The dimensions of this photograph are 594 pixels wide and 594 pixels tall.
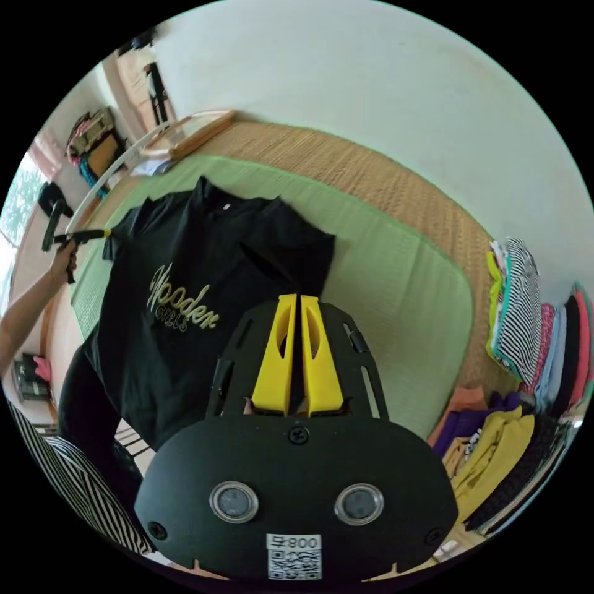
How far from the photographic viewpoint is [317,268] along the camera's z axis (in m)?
0.418

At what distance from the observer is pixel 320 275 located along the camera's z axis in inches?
16.51
